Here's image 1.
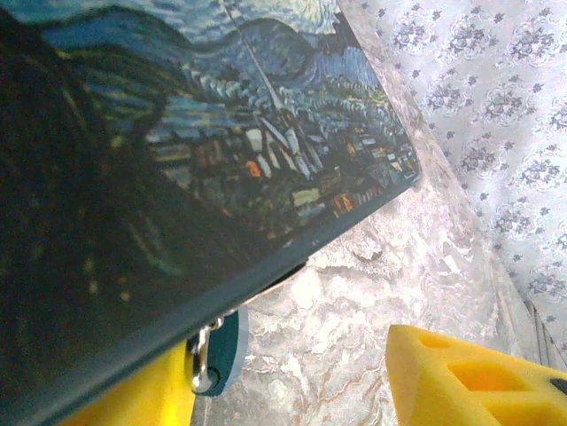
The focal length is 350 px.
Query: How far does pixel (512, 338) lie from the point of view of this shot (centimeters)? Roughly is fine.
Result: Somewhere near 40 cm.
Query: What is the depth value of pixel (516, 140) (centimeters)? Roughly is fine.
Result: Around 53 cm.
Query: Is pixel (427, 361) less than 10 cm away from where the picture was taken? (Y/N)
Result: Y
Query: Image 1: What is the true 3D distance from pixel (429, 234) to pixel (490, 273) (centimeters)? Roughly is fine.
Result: Around 19 cm, point to point.
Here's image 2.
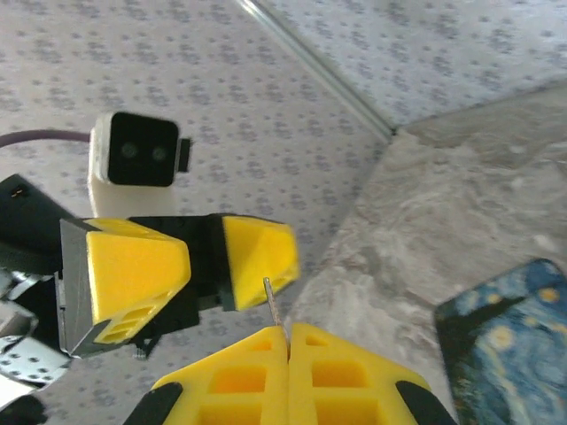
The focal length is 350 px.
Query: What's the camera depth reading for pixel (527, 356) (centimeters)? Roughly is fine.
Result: Around 28 cm.
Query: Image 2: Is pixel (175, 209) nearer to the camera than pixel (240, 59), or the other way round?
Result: Pixel (175, 209) is nearer the lens.
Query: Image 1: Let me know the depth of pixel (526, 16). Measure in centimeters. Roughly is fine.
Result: 48 cm, roughly.
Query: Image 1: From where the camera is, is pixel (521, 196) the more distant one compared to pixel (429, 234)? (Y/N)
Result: Y
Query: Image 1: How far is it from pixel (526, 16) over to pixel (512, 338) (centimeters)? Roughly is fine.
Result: I get 44 cm.
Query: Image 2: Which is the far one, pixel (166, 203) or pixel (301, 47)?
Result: I think pixel (301, 47).
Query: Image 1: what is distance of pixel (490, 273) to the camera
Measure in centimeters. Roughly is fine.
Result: Maybe 45 cm.
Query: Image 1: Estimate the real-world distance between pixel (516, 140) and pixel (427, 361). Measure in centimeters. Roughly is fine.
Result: Roughly 58 cm in a straight line.
